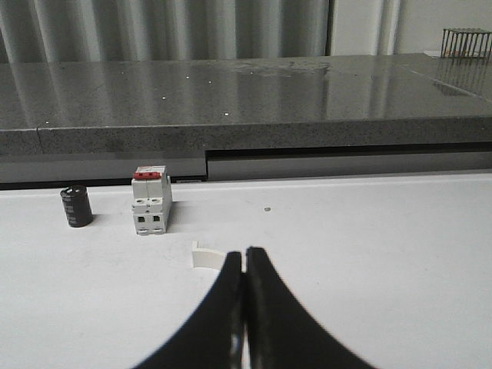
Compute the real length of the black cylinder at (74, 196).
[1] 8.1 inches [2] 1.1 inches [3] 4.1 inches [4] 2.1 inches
[4] 2.1 inches
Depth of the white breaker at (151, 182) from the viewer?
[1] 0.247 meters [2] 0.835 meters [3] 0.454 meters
[3] 0.454 meters
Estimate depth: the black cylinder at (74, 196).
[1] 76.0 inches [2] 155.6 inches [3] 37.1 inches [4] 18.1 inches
[4] 18.1 inches
